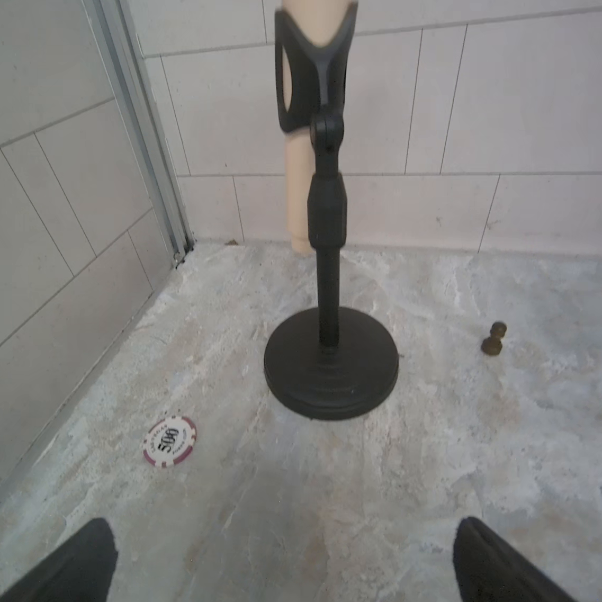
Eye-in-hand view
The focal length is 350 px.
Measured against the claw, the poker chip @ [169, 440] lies left.
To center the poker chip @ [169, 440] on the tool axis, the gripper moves 0.087 meters left and 0.103 meters down.
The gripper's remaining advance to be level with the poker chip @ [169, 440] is 0.140 meters.
